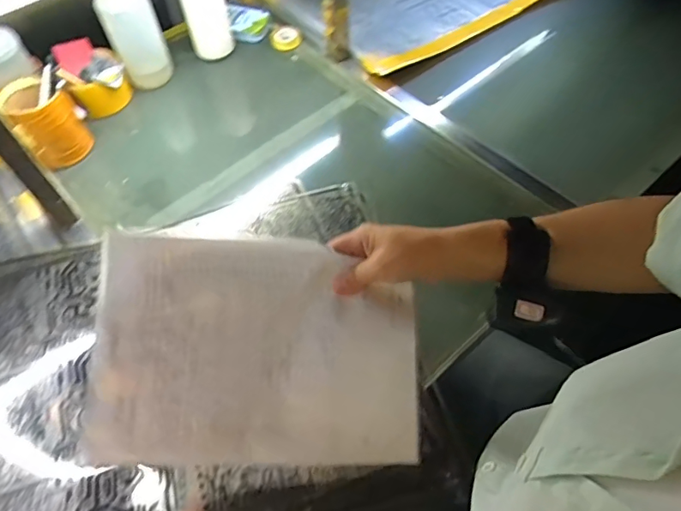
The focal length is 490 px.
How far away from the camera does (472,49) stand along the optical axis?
4.621 feet

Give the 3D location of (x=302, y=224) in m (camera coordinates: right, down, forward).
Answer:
(-0.052, -0.043, 0.671)

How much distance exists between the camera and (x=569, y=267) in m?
0.466

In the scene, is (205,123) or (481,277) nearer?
(481,277)

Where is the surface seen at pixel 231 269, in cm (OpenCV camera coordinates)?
(-10.8, 1.4, 48.6)

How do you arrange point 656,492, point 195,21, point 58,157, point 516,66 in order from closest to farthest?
point 656,492 < point 58,157 < point 195,21 < point 516,66

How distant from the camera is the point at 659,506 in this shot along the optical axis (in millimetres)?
241

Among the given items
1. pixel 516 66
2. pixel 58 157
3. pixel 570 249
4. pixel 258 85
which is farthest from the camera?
pixel 516 66

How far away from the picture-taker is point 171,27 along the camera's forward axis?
79.6 centimetres

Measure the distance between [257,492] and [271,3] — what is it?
91.2 cm

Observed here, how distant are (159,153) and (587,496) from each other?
0.832 metres

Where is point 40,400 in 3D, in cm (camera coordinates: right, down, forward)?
(-32.2, 15.6, 53.1)

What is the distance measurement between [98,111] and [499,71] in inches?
49.35

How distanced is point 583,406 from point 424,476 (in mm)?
189

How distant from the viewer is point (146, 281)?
47.5cm

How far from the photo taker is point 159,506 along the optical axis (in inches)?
17.86

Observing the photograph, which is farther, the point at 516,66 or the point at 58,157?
the point at 516,66

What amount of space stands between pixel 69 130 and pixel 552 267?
2.170 feet

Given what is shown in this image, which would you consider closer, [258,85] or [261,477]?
[261,477]

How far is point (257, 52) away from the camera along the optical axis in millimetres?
881

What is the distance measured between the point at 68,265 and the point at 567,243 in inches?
22.84

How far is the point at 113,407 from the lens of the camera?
0.463 m

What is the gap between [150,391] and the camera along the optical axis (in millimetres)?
467
